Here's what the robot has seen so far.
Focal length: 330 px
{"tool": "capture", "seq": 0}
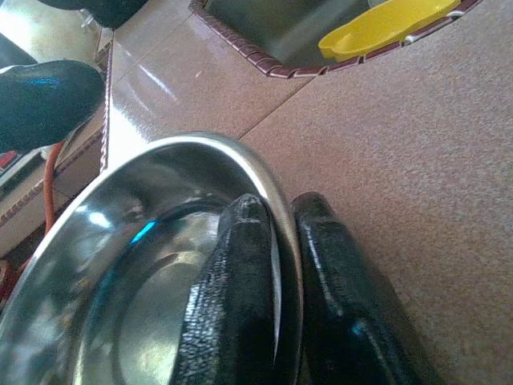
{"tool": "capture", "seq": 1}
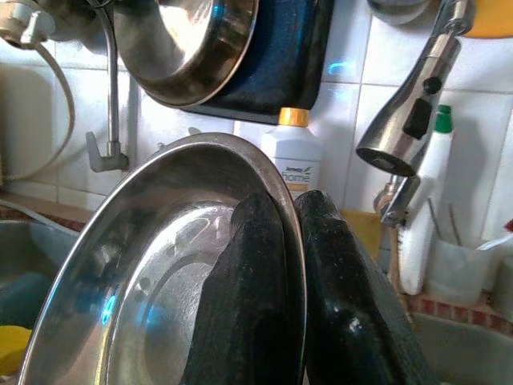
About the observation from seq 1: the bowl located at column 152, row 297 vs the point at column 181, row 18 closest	bowl located at column 152, row 297
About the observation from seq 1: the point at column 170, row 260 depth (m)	0.18
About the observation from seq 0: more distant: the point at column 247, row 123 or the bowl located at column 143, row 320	point at column 247, row 123
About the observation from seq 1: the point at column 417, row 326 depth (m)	0.40
